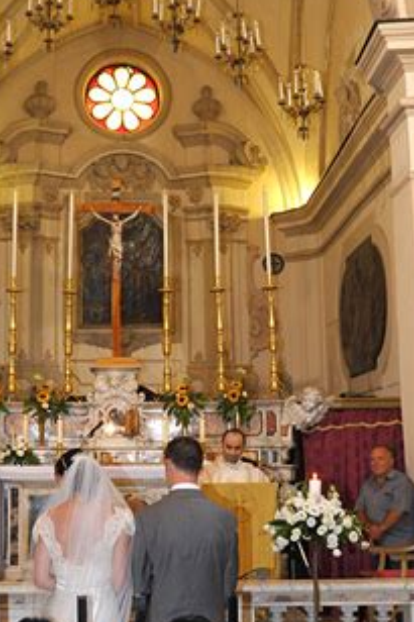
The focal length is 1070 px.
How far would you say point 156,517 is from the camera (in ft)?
16.1

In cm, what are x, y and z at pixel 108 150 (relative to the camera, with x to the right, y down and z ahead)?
(-174, -281, 1863)

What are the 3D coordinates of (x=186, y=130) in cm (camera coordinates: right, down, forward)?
(-36, -315, 1868)

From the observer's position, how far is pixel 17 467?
9.72m

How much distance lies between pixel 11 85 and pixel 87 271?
147 inches

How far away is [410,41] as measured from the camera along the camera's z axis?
9725 mm

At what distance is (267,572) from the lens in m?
8.64

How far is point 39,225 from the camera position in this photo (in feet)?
59.2

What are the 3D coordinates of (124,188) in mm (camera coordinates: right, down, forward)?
(-1434, -2111, 18400)

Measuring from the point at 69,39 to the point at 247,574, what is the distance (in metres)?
12.9

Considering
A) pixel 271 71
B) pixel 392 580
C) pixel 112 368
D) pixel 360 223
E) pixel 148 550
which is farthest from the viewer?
pixel 271 71

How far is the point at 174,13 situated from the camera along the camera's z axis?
1129 centimetres

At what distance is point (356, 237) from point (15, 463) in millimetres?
6743

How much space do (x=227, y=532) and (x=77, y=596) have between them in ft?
2.54

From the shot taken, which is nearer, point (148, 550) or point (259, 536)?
point (148, 550)

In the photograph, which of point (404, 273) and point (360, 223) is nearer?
point (404, 273)

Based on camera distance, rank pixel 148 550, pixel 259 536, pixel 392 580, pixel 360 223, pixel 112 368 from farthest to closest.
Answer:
1. pixel 360 223
2. pixel 112 368
3. pixel 259 536
4. pixel 392 580
5. pixel 148 550

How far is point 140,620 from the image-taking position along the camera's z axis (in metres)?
4.37

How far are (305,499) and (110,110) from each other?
1337 centimetres

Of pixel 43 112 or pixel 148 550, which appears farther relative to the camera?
pixel 43 112

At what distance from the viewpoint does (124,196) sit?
1840cm

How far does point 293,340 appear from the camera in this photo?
57.7 feet

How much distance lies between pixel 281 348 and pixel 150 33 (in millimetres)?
6198
